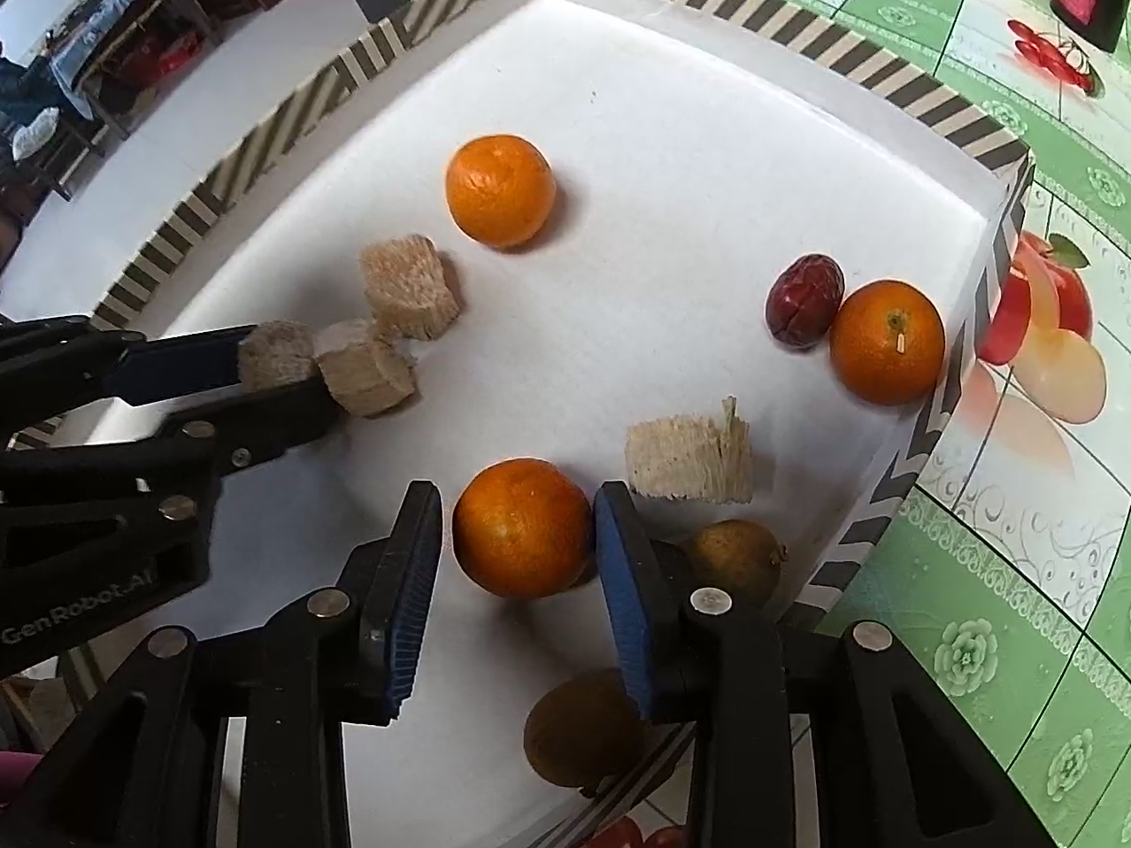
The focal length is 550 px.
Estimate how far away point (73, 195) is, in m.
2.51
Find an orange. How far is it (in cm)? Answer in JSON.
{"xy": [501, 188], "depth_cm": 14.7}
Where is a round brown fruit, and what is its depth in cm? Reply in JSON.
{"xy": [584, 736], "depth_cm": 9.3}
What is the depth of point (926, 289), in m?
0.13
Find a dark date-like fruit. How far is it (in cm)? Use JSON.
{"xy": [805, 296], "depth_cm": 12.1}
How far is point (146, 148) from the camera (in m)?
2.30
